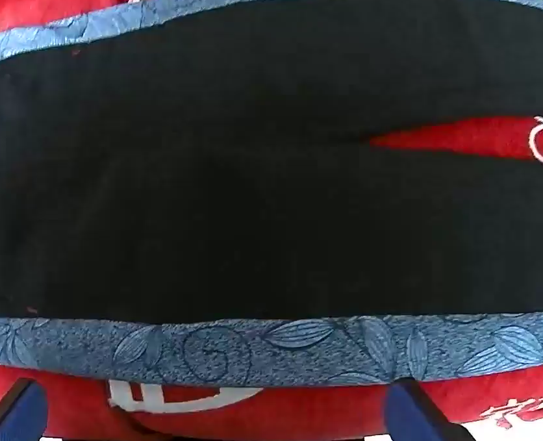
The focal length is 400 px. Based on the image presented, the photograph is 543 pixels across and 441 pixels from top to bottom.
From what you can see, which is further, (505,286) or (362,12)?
(362,12)

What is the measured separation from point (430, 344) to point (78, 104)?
0.357 metres

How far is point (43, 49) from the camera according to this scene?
351mm

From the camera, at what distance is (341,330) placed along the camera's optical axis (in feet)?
0.889

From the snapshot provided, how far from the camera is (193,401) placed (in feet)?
0.997

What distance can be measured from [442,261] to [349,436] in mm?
168

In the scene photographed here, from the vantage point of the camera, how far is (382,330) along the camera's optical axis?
0.883 feet

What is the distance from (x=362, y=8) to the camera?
32.6 centimetres

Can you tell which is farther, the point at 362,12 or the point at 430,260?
the point at 362,12

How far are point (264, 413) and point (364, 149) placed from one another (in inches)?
8.74

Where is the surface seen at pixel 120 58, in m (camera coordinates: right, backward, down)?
(-0.137, -0.340, -0.158)

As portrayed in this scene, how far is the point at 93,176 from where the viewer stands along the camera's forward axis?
30.2cm

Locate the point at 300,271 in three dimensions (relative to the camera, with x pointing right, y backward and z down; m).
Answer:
(0.020, -0.277, 0.035)

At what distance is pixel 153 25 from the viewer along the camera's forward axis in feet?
1.144

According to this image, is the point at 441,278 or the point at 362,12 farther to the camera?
the point at 362,12

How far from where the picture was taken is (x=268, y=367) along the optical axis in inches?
10.88

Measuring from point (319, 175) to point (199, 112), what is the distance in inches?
4.30

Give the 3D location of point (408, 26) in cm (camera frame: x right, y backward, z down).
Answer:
(12.8, -31.7, -17.5)

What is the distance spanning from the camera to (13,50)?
1.143 feet

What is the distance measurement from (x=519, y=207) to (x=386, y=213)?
0.118m

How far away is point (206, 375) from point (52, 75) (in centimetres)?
31.9
